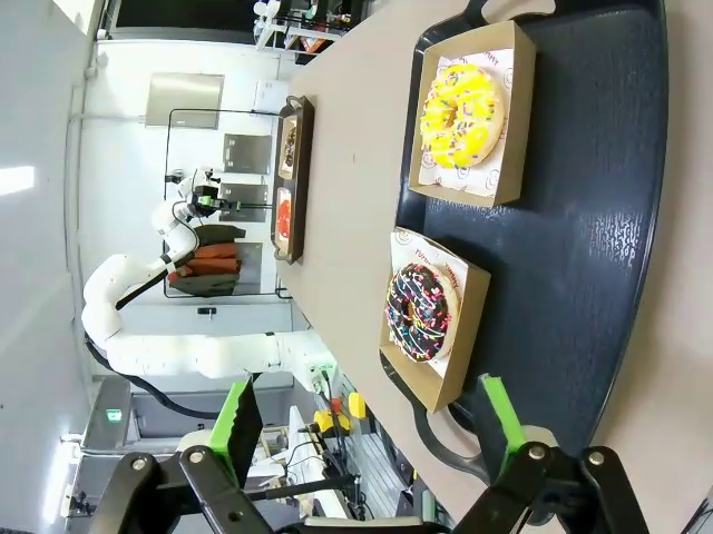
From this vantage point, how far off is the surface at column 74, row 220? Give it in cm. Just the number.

337.5

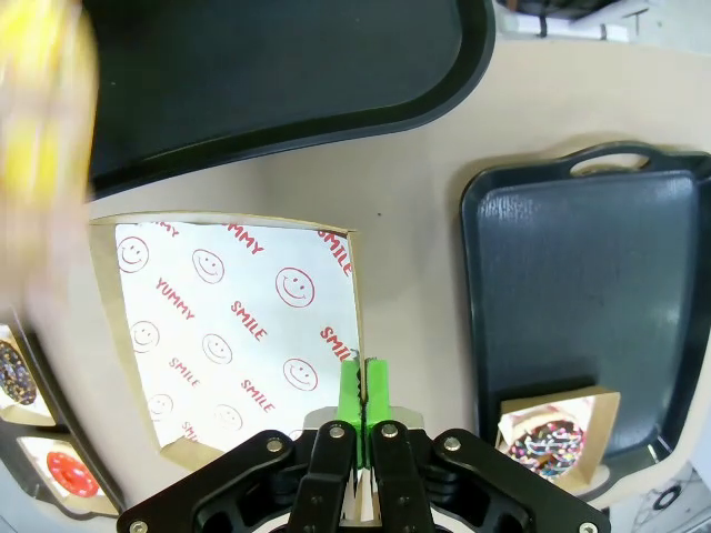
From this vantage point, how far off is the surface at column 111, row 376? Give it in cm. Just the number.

39.2

